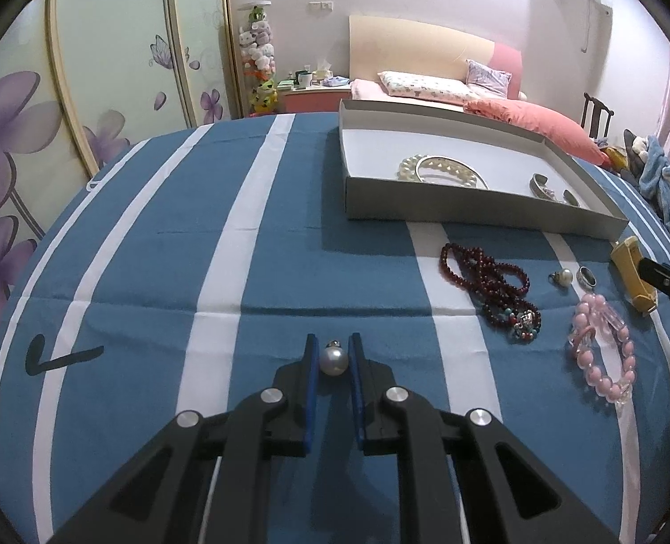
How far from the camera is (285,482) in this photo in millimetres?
88

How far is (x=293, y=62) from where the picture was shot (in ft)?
5.261

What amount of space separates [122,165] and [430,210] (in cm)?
42.4

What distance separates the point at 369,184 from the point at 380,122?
7.67 inches

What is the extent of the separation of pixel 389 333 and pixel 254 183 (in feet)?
0.566

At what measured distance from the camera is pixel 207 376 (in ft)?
0.385

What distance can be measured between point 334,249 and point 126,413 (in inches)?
6.26

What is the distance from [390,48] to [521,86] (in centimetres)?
126.2

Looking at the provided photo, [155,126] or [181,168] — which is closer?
[181,168]

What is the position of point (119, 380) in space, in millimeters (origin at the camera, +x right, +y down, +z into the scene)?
(-123, 61, 110)

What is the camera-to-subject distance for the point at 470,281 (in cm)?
15.4

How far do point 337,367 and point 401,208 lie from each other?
0.116m

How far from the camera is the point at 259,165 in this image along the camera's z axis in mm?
248

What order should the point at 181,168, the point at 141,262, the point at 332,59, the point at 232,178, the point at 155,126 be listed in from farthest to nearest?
the point at 332,59 > the point at 155,126 > the point at 181,168 > the point at 232,178 > the point at 141,262

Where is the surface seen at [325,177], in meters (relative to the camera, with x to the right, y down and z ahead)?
(-0.008, -0.083, 0.229)

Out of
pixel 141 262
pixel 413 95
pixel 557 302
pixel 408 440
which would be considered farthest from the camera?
pixel 413 95

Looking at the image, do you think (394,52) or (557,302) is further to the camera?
(394,52)

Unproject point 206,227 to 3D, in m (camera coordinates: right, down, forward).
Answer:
(-0.097, -0.034, 0.189)

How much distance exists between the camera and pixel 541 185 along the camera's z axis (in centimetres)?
24.2

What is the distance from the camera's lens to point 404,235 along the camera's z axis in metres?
0.180

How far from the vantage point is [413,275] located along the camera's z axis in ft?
0.518

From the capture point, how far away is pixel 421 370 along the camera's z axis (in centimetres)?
12.1

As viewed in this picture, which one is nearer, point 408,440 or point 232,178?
point 408,440
